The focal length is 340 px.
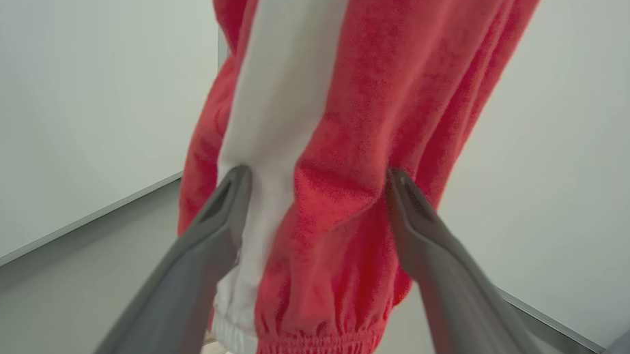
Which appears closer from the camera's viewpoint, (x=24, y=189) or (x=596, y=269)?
(x=24, y=189)

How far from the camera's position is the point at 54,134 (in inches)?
20.79

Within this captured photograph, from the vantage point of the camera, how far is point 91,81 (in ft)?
1.781

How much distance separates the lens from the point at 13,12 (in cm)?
41.1

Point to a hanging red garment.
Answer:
(401,61)

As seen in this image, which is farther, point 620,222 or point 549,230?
point 549,230

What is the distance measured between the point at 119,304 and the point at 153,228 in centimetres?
21.9

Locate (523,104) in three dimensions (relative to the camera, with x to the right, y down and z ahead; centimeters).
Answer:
(35.5, -12.5, 56.8)

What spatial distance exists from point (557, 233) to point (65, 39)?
2.914 ft

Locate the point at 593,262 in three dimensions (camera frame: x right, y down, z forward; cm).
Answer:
(50.2, 15.4, 59.4)

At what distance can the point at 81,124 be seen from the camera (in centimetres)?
55.9

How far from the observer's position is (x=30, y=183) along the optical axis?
52.7cm

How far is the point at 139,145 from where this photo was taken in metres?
0.683

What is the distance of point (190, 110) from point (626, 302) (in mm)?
946

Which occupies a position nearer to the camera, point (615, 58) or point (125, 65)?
point (615, 58)

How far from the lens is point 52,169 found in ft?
1.799

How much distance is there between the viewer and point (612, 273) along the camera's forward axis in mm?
583

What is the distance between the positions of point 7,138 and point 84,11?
222 millimetres
